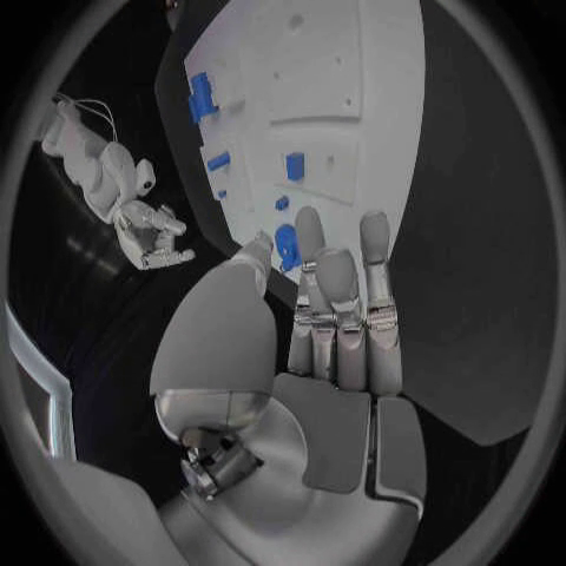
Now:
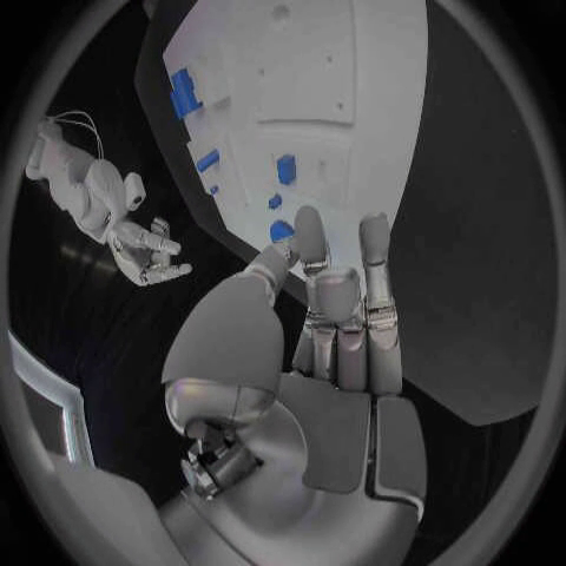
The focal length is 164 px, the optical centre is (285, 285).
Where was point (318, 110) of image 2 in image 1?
[328, 107]
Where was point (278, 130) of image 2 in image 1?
[289, 129]
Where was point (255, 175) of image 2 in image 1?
[264, 176]
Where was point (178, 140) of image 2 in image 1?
[192, 145]
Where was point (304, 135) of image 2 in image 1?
[314, 132]
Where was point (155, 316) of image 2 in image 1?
[153, 324]
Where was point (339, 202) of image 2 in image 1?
[346, 199]
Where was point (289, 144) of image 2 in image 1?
[299, 142]
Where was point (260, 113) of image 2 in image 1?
[272, 113]
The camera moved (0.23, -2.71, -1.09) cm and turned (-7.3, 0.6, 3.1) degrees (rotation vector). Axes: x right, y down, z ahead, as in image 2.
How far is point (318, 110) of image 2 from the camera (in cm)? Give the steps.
In image 1: (328, 107)
Lens distortion: too large to triangulate
Depth by eye ~ 10.7 cm
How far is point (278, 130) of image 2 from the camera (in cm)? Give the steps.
In image 1: (289, 129)
Lens distortion: small
With the camera's turn undone = (289, 129) rotated by (7.3, -0.6, -3.1) degrees = (277, 83)
Disparity in y = 83 - 130 = -47 px
Pixels from centre = 83 - 285 = -202 px
Depth = (focal length * move down - pixels from centre * move ahead) / disparity = (164 * (-2.71) - (-202) * (-1.09)) / (-47) = (-444.44 - 220.18) / (-47) = -664.62 / (-47) = 14.1 cm
